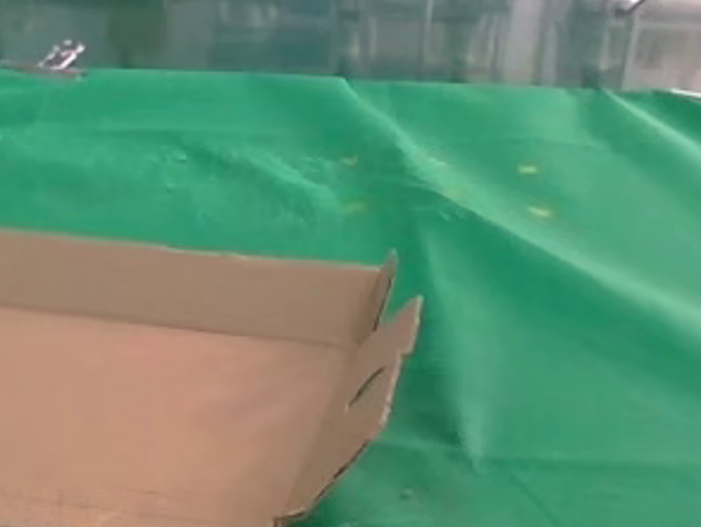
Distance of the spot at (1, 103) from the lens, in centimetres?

66 centimetres

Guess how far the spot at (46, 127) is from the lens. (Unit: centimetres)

62 centimetres

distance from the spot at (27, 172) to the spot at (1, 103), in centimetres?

12 centimetres

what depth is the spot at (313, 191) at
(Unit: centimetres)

55 centimetres

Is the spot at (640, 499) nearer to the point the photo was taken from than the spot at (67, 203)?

yes

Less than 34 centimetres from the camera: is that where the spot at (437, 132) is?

no

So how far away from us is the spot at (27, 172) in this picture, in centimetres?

56 centimetres

